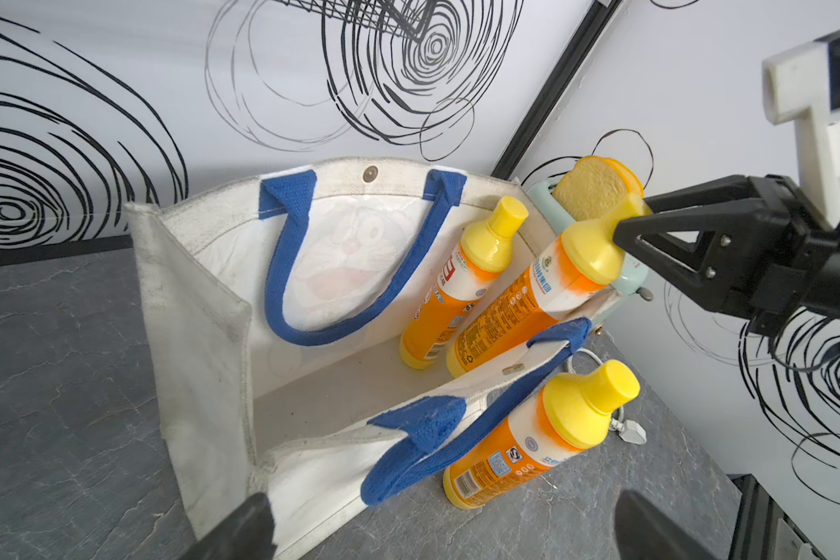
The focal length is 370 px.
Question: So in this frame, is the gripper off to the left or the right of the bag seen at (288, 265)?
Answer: right

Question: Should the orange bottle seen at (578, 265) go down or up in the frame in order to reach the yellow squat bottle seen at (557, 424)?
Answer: down

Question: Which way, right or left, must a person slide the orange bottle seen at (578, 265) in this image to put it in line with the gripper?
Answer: left

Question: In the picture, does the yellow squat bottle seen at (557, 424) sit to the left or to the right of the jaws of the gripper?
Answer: right

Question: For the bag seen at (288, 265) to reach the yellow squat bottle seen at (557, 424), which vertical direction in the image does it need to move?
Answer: down

